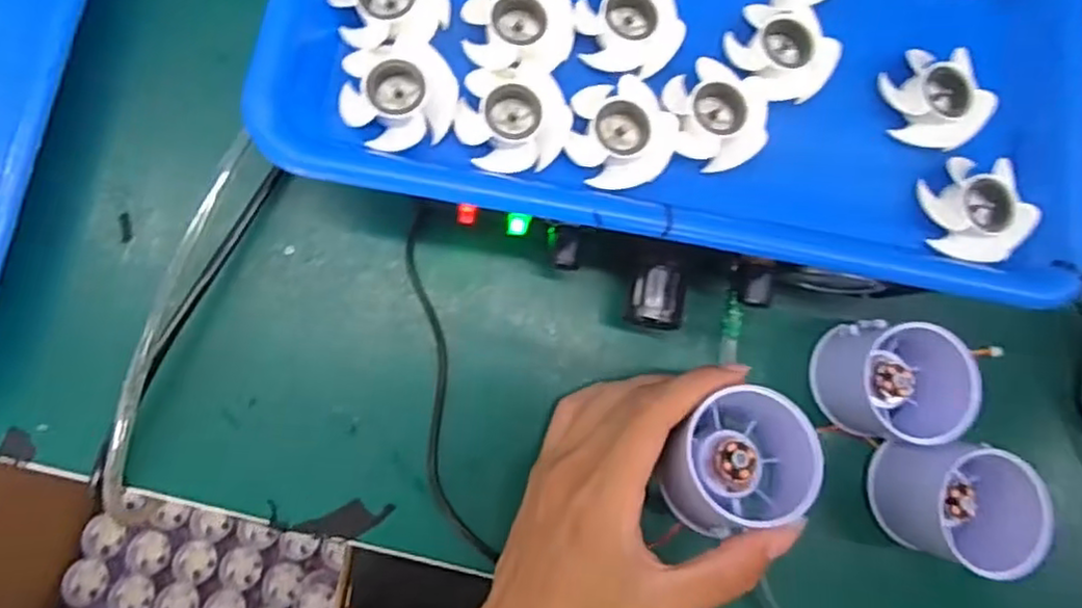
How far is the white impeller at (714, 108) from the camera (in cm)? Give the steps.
Endpoints: (710, 58), (710, 174)
Physical size: about 4.8 cm
Size in pixels = 174 - 58 = 116 px
Focal length: about 690 px
Distance = focal length * physical size / size in pixels = 690 * 4.8 / 116 = 28.6 cm
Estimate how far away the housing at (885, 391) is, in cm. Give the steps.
Endpoints: (809, 383), (982, 383)
Physical size: about 8.0 cm
Size in pixels = 982 - 809 = 173 px
Distance = focal length * physical size / size in pixels = 690 * 8.0 / 173 = 31.9 cm
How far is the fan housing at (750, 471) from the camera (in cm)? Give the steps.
Endpoints: (655, 467), (825, 467)
Physical size: about 6.9 cm
Size in pixels = 825 - 655 = 170 px
Distance = focal length * physical size / size in pixels = 690 * 6.9 / 170 = 28.0 cm
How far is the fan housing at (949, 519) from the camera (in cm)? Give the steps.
Endpoints: (868, 465), (1053, 537)
Physical size: about 9.0 cm
Size in pixels = sqrt((1053 - 868)^2 + (537 - 465)^2) = 199 px
Distance = focal length * physical size / size in pixels = 690 * 9.0 / 199 = 31.2 cm
